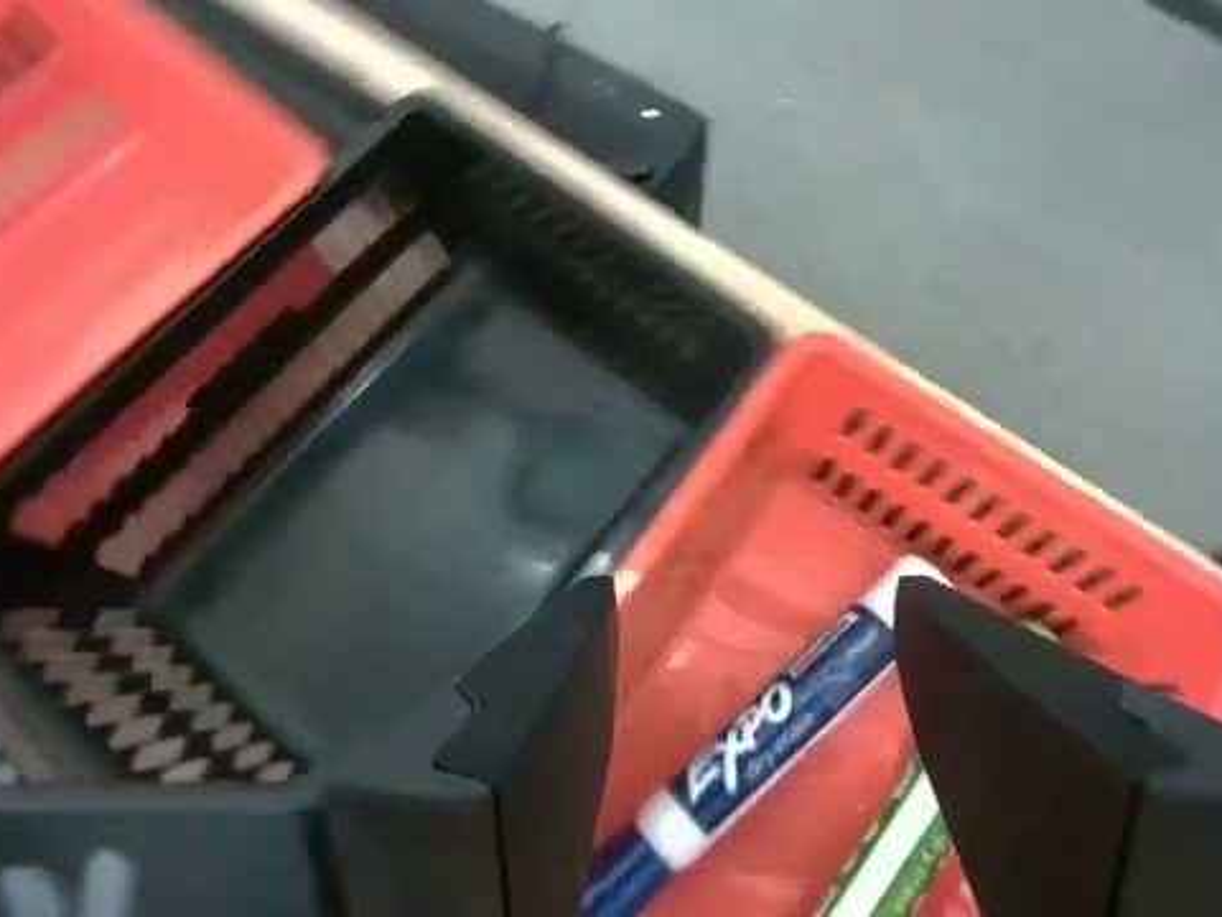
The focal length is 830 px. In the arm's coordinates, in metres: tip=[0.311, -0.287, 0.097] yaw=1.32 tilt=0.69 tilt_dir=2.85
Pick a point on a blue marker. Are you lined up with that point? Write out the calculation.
Blue marker: at (808, 699)
Spot straight below the gripper: (703, 671)
Error right in the picture: about 0.024 m
Error up in the picture: about -0.007 m
Picture right, in the arm's axes = (cos(yaw), sin(yaw)) = (cos(1.32), sin(1.32)) = (0.248, 0.969)
Picture up, in the arm's axes = (-sin(yaw), cos(yaw)) = (-0.969, 0.248)
Move = error right * picture right + error up * picture up = 0.024 * (0.248, 0.969) + (-0.007) * (-0.969, 0.248) = (0.013, 0.022) m
Target = tip + move = (0.311, -0.287) + (0.013, 0.022) = (0.324, -0.265) m
Length of the move = sqrt(0.013^2 + 0.022^2) = 0.026 m
Lined up (within 0.02 m)? 0.026 >= 0.02, so no
